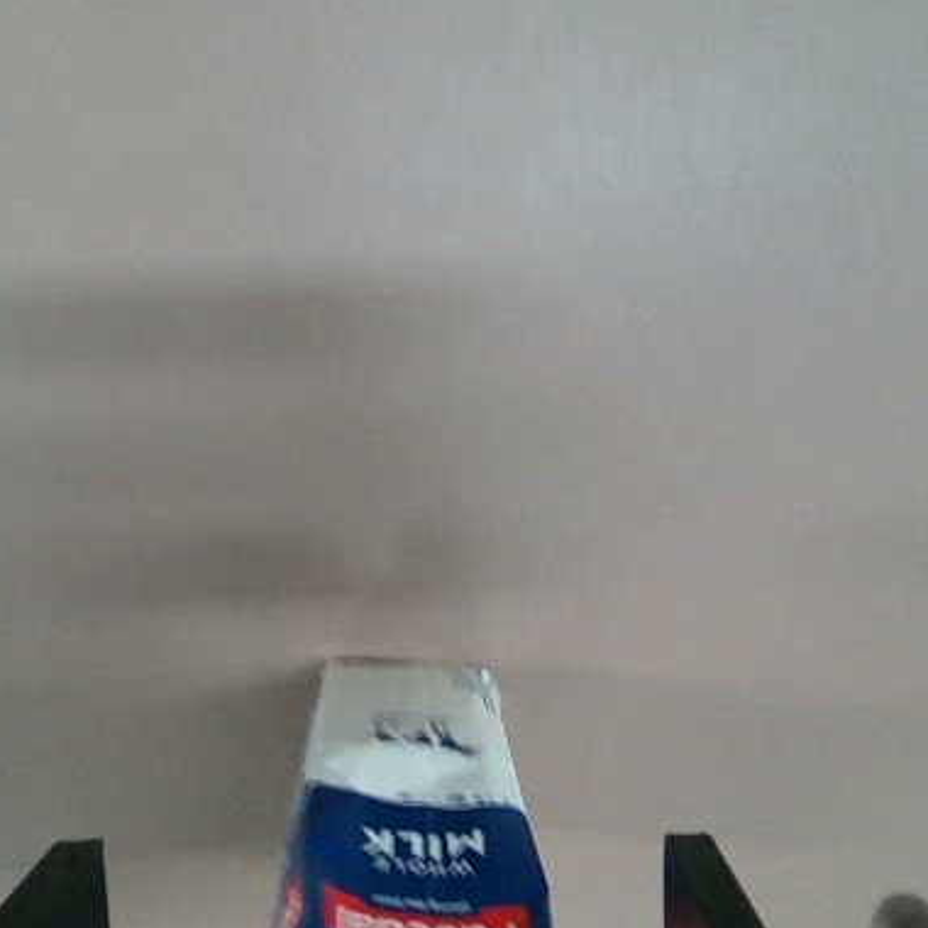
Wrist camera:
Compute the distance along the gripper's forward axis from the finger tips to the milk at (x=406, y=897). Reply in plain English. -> The axial distance from the jaws to the milk at (x=406, y=897) is 8.5 cm.
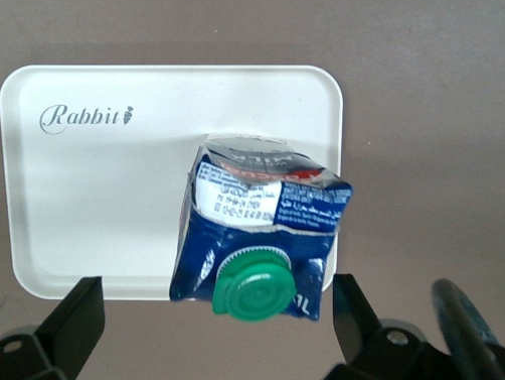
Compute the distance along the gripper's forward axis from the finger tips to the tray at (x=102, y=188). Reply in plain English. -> The axial distance from the jaws to the tray at (x=102, y=188) is 19.7 cm.
